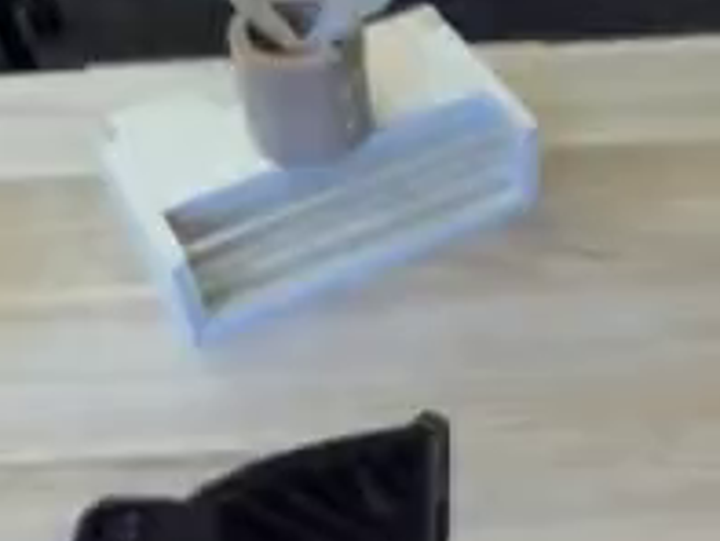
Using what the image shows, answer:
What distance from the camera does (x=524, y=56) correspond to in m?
0.718

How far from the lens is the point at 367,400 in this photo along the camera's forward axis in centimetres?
56.6

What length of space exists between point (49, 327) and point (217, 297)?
7.9cm

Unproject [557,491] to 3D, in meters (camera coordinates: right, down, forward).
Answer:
(0.080, 0.089, 0.527)

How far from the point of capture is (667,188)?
639 millimetres

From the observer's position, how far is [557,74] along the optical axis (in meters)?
0.703

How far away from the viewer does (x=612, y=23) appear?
7.052 ft

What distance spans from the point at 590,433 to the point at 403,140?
0.541 ft

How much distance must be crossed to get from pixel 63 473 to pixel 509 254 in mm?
221

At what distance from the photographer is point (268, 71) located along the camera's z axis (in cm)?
58.6

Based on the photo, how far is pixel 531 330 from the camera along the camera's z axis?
58.5cm

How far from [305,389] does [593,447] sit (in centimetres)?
12.6

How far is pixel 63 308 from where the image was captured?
62.1 centimetres

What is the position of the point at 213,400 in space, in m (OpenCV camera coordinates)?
(-0.062, 0.056, 0.575)

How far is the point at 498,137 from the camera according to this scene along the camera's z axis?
2.070ft

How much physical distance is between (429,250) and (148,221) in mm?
130

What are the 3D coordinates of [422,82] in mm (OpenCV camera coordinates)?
(30, -88, 628)
